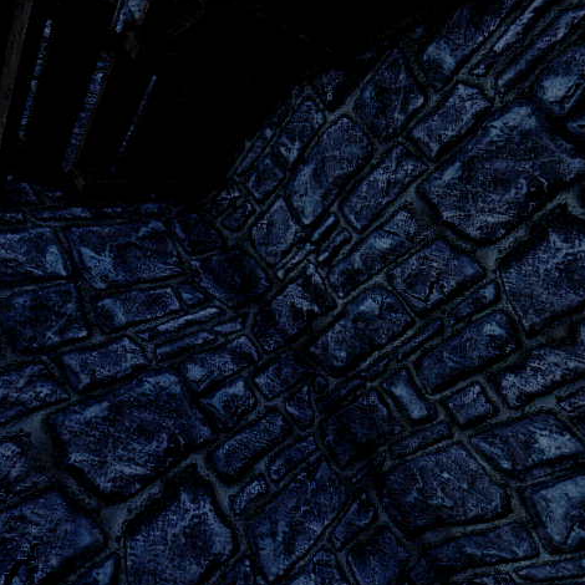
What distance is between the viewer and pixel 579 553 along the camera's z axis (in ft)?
11.0

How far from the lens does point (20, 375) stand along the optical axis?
3.07 meters

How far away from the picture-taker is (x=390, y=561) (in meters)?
3.99

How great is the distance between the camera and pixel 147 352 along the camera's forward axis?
12.3 feet

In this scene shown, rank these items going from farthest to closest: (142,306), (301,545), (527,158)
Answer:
(142,306), (301,545), (527,158)

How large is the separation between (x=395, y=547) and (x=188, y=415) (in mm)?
2540

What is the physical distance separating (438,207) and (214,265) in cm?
269

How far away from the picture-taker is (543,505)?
136 inches

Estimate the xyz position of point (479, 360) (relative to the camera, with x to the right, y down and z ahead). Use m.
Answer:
(1.70, 0.61, 3.51)

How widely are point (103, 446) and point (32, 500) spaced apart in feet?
1.70

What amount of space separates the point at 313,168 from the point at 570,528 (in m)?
4.07

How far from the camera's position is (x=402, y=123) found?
3487 millimetres

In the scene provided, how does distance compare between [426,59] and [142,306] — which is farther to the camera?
[142,306]

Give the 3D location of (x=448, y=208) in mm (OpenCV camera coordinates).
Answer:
(1376, -741, 3399)

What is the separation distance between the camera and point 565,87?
2726 millimetres

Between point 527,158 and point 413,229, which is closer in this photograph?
point 527,158

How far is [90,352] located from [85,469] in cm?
93

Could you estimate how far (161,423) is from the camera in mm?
3459

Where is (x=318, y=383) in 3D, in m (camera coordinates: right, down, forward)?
(0.31, 1.04, 4.59)

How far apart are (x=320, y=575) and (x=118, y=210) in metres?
4.12

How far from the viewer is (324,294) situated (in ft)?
14.5

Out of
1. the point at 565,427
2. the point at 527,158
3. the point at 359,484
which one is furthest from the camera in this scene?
the point at 359,484
